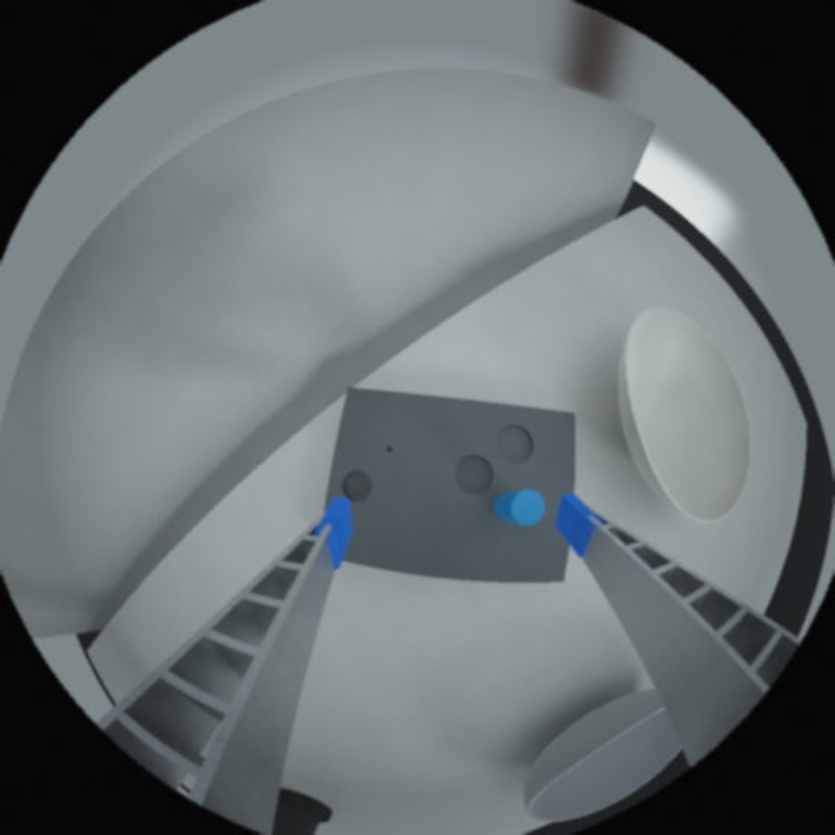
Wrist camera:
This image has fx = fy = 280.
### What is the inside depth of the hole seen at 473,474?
7 mm

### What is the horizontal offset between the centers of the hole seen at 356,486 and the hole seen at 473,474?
84 mm

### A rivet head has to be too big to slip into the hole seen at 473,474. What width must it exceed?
28 mm

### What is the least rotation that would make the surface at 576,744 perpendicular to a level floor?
9 deg

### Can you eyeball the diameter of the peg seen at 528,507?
20 mm

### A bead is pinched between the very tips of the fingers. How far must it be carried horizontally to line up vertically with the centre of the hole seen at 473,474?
30 mm

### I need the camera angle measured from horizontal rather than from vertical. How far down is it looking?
72 deg

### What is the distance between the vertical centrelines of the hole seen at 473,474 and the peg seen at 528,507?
34 mm

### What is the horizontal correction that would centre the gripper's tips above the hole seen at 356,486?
69 mm

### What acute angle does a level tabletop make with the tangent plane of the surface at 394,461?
0 deg

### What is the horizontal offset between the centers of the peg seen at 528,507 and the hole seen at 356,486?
108 mm

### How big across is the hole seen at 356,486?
23 mm

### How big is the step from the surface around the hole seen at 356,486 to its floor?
7 mm

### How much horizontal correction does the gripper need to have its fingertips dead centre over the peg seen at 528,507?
40 mm

